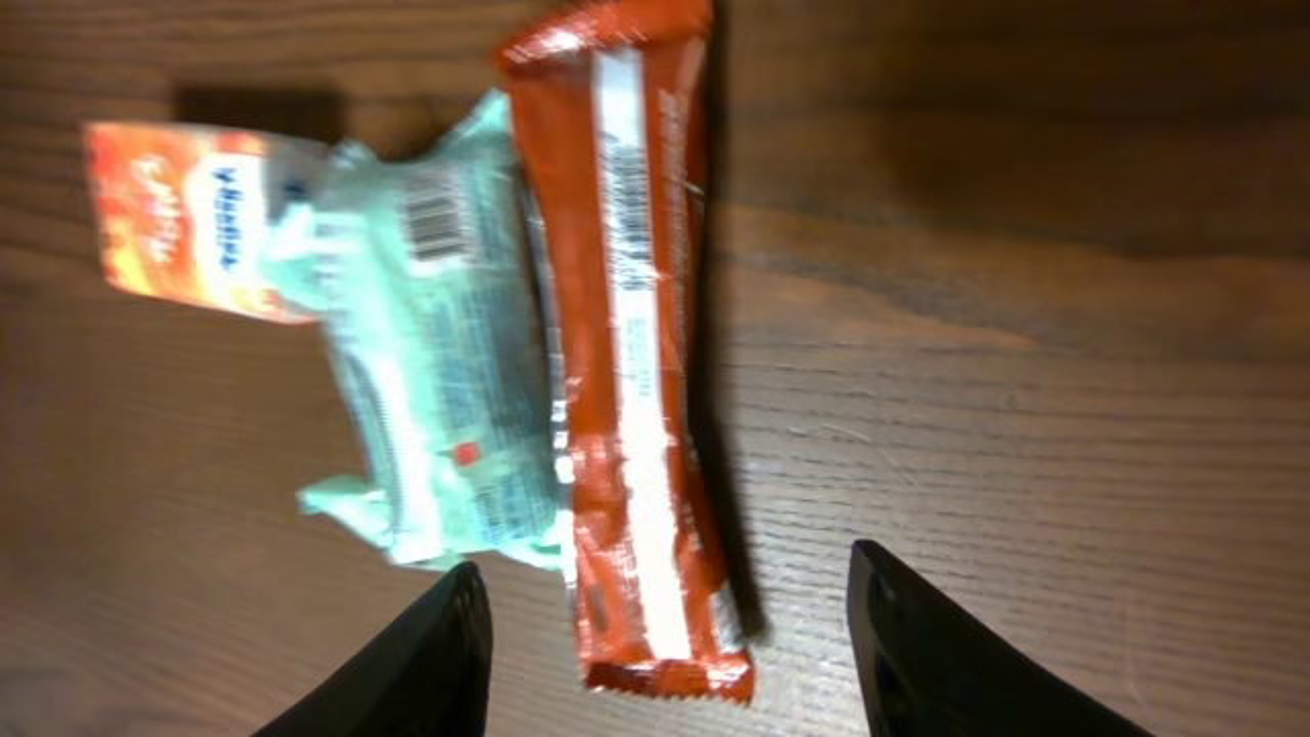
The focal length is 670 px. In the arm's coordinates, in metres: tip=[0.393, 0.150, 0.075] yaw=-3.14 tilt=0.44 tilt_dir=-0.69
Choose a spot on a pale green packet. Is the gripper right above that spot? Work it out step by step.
Pale green packet: at (394, 258)
Where the gripper would land: (758, 455)
Offset right in the image ≈ -0.079 m
Offset up in the image ≈ 0.049 m
Image right, in the arm's axes = (cos(yaw), sin(yaw)) = (cos(-3.14), sin(-3.14)) = (-1.000, -0.002)
Image up, in the arm's axes = (-sin(yaw), cos(yaw)) = (0.002, -1.000)
Move = offset right · image right + offset up · image up = -0.079 · (-1.000, -0.002) + 0.049 · (0.002, -1.000) = (0.079, -0.049) m
Target = tip + move = (0.393, 0.150) + (0.079, -0.049) = (0.472, 0.101) m
Distance to move = √(0.079² + (-0.049)²) = 0.093 m
Lined up (within 0.02 m)? 0.093 ≥ 0.02, so no
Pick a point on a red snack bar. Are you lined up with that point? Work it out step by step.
Red snack bar: at (602, 64)
Where the gripper would land: (758, 455)
Offset right in the image ≈ -0.033 m
Offset up in the image ≈ 0.092 m
Image right, in the arm's axes = (cos(yaw), sin(yaw)) = (cos(-3.14), sin(-3.14)) = (-1.000, -0.002)
Image up, in the arm's axes = (-sin(yaw), cos(yaw)) = (0.002, -1.000)
Move = offset right · image right + offset up · image up = -0.033 · (-1.000, -0.002) + 0.092 · (0.002, -1.000) = (0.033, -0.092) m
Target = tip + move = (0.393, 0.150) + (0.033, -0.092) = (0.426, 0.058) m
Distance to move = √(0.033² + (-0.092)²) = 0.098 m
Lined up (within 0.02 m)? 0.098 ≥ 0.02, so no
